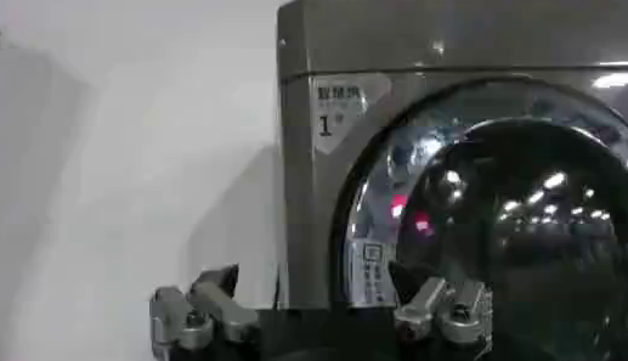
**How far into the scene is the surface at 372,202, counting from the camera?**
556 mm

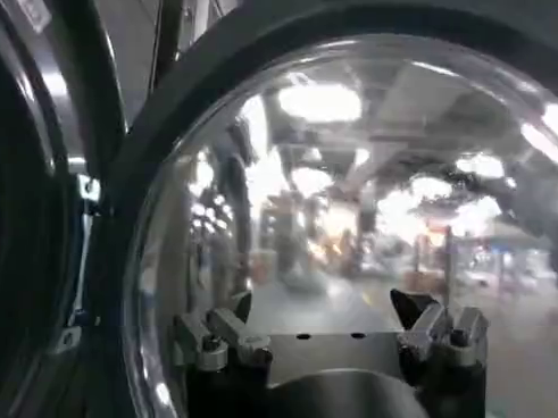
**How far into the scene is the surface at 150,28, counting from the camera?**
515 mm

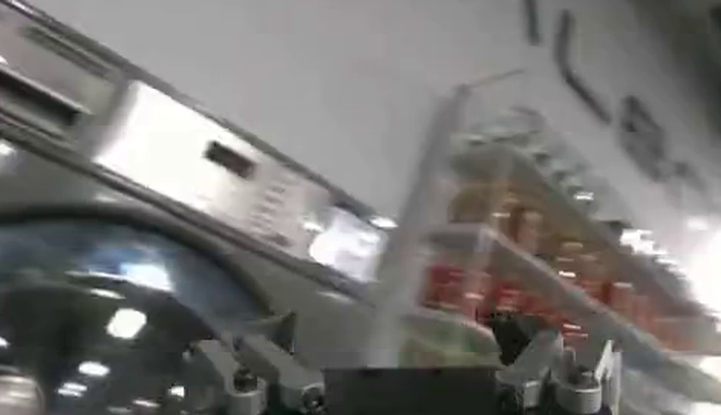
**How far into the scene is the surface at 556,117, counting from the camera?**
2676 mm

